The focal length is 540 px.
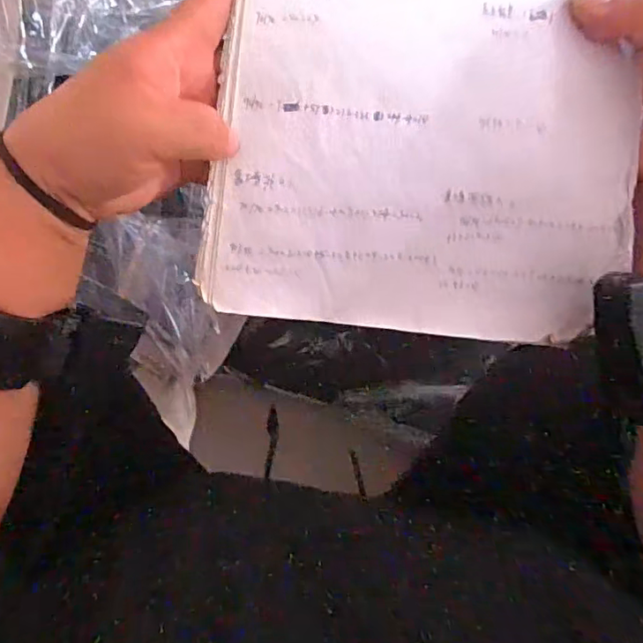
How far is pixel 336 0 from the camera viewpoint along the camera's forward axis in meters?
0.252

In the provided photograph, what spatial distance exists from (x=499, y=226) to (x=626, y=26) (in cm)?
11.1

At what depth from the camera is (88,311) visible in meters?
0.273

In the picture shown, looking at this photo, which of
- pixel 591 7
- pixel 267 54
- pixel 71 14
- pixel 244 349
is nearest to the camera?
pixel 267 54

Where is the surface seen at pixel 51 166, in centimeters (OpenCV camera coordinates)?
(-11.6, -6.7, 21.2)

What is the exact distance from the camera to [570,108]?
0.921ft

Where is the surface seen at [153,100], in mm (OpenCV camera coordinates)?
(-70, -91, 207)

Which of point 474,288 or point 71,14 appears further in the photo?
point 71,14

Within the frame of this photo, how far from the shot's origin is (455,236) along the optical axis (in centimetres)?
29.0

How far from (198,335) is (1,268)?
415 millimetres

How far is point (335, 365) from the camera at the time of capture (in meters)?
0.693

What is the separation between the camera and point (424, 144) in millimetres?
271

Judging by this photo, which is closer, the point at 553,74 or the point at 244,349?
the point at 553,74

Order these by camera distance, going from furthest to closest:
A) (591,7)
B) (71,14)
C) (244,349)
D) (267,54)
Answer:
(244,349) → (71,14) → (591,7) → (267,54)

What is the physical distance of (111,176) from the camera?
215 mm

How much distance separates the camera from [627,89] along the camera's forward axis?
0.283 m

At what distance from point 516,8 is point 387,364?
0.462 m

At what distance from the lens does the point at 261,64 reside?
0.247m

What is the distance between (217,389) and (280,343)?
10.4cm

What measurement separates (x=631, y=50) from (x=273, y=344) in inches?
19.40

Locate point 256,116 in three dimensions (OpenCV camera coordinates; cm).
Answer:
(-3.3, -10.1, 25.2)

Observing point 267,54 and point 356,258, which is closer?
point 267,54

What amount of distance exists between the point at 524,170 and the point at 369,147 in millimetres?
80
